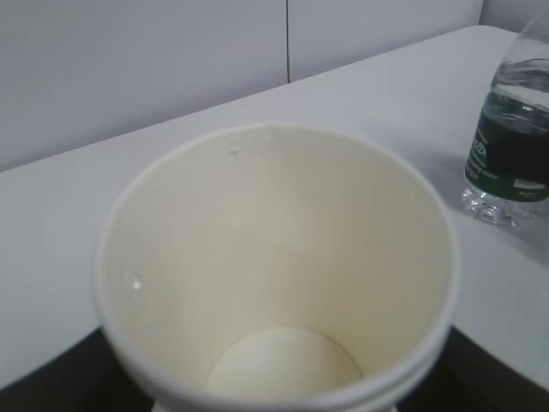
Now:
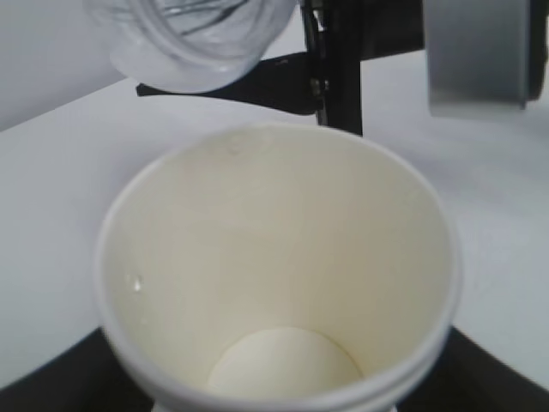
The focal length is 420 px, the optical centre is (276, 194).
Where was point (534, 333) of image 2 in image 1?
out of view
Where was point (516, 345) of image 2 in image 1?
out of view
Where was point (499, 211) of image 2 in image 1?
out of view
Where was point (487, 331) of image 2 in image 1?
out of view
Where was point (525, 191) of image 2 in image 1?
out of view
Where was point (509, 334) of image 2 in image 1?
out of view
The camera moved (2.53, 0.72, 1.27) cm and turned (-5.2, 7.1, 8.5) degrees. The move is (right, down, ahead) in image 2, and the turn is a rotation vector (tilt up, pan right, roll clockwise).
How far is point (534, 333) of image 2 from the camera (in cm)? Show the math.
Match in image 1: out of view, so can't triangulate
Depth: about 20.6 cm
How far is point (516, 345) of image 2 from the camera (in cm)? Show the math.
Match in image 1: out of view, so can't triangulate
Depth: about 20.1 cm
